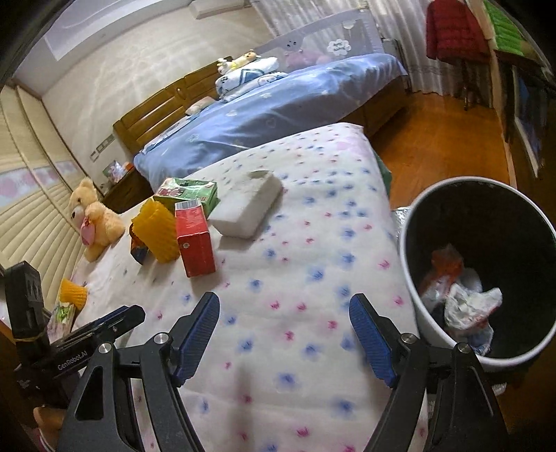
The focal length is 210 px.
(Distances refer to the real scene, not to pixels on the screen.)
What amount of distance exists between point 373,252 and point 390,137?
4.251ft

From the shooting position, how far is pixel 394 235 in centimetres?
16.0

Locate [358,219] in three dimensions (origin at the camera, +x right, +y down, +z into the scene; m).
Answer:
(0.066, -0.016, 0.173)

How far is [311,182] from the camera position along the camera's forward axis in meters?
0.23

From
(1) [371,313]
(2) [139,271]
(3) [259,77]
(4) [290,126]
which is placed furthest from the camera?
(3) [259,77]

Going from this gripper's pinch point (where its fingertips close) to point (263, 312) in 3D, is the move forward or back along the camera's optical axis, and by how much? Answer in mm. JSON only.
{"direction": "forward", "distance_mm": 25}

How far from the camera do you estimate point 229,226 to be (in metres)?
0.20

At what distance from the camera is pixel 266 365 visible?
12.5 centimetres

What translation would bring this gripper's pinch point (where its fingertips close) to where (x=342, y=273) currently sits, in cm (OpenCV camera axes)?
(4.3, -1.2, 1.9)

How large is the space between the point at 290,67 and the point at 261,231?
2.34 m

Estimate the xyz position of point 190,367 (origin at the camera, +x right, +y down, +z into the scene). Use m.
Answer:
(-0.037, 0.052, 0.071)

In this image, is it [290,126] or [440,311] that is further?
[290,126]

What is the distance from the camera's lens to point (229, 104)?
1265mm

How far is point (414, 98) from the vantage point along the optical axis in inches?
56.27

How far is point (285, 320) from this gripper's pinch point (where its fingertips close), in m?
0.03

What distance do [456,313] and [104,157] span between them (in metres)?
2.72

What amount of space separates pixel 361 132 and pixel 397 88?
1382 millimetres

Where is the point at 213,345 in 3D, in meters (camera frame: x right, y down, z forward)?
(-0.054, 0.085, 0.151)

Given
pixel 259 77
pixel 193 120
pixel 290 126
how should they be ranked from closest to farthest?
pixel 290 126, pixel 259 77, pixel 193 120

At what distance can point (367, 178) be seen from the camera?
20.5 cm

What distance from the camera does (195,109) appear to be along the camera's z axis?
1909mm

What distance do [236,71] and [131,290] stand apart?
5.938 ft

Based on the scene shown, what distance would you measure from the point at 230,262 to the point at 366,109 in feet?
3.75

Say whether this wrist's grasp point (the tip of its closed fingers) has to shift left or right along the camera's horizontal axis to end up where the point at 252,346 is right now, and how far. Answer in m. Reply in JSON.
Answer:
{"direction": "left", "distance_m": 0.021}

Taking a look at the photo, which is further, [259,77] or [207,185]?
[259,77]

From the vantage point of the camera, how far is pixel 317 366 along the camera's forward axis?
113 mm
